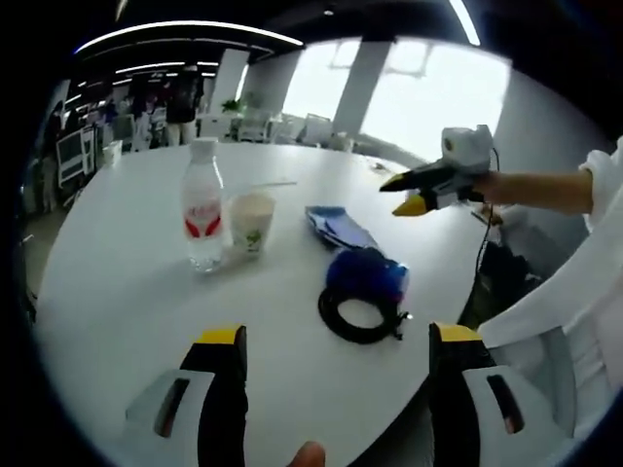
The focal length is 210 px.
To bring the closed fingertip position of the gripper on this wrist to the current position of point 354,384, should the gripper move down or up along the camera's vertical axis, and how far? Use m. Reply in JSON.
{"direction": "down", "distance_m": 0.109}

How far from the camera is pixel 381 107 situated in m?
2.37

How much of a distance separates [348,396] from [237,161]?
0.78 meters

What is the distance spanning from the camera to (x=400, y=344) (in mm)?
245

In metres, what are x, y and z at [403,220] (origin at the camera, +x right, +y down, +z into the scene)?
(0.230, -0.062, 0.631)

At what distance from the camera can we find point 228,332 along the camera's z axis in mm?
89

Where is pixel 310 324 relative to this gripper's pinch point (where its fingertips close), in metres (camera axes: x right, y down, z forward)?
(-0.024, 0.055, 0.116)

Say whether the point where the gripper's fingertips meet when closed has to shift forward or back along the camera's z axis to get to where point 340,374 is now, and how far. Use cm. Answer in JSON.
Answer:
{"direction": "forward", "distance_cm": 6.9}

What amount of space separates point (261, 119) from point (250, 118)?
0.18m

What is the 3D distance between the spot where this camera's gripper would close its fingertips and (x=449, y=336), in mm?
74

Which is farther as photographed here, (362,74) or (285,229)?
(362,74)

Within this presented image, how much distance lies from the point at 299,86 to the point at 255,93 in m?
1.90

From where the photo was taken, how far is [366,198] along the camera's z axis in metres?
0.69

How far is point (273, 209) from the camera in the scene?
0.29m

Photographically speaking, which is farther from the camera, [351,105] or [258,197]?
[351,105]

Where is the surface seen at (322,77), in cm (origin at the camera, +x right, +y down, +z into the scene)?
(-16.2, -296.7, 291.3)

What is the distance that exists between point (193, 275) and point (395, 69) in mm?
3161

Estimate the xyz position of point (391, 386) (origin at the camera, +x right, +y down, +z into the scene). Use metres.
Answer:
(0.070, 0.172, 0.189)

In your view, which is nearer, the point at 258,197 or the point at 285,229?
the point at 258,197

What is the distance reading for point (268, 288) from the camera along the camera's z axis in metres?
0.27

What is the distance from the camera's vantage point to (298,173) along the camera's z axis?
2.353ft

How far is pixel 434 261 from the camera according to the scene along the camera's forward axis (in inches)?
18.40

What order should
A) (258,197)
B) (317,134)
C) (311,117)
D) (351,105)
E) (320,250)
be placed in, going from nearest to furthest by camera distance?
(258,197) < (320,250) < (311,117) < (317,134) < (351,105)

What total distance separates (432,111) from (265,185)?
2422 mm

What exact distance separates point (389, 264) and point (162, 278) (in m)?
0.35

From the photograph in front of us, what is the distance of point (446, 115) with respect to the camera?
6.011 feet

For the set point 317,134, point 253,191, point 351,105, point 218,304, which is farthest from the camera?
point 351,105
